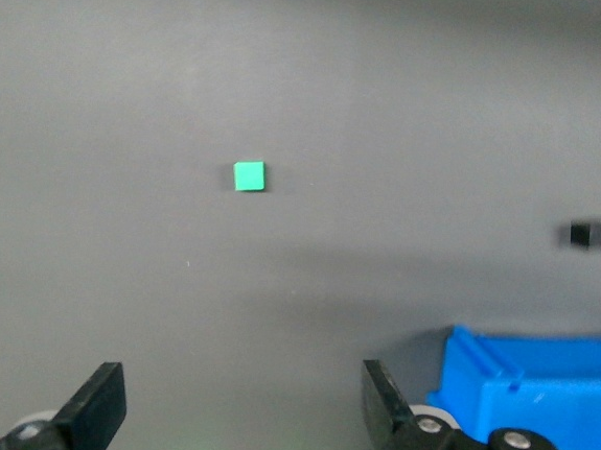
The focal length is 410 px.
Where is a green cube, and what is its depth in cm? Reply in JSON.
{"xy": [249, 172], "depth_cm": 53.9}
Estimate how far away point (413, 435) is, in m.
0.102
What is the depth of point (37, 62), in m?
0.535
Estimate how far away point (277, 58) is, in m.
0.528
